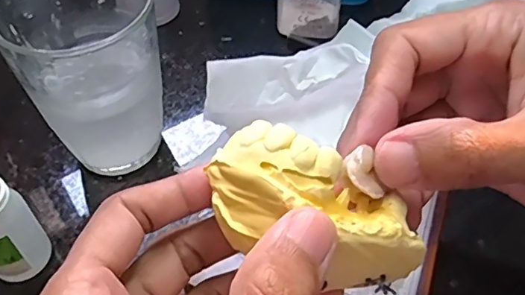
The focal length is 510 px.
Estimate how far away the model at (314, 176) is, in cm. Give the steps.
Endpoints: (212, 158), (422, 263)
Actual span ≈ 6.9 cm
Span in pixels = √((422 − 212)² + (263 − 158)²) = 235 px
Depth = focal length × actual span ÷ span in pixels = 510 × 6.9 ÷ 235 = 15.0 cm
